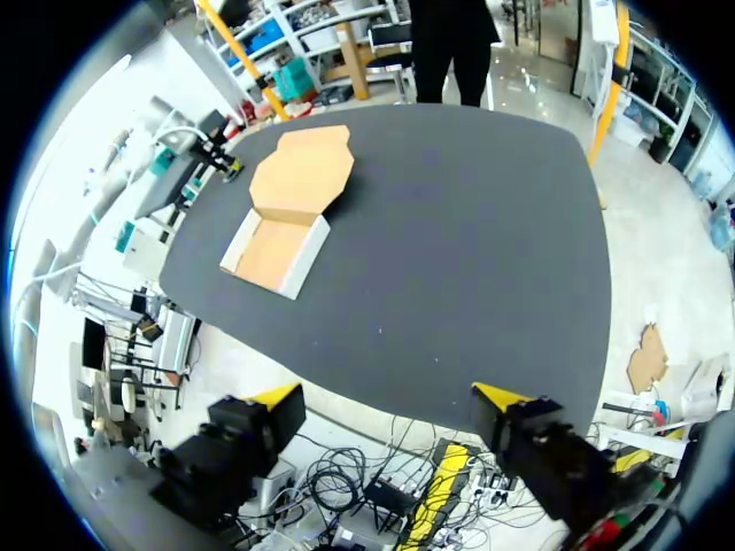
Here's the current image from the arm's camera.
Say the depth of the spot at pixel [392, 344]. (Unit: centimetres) Estimated at 32.1 centimetres.
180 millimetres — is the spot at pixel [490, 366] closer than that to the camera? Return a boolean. False
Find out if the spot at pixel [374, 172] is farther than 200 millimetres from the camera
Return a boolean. True
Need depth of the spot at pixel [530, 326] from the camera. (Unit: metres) I'd estimate 0.282 metres.
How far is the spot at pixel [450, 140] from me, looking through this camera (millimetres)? It's roughly 422 millimetres from the lens.
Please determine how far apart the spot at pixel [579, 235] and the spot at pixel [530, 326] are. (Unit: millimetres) Roughly 195 millimetres in a straight line.
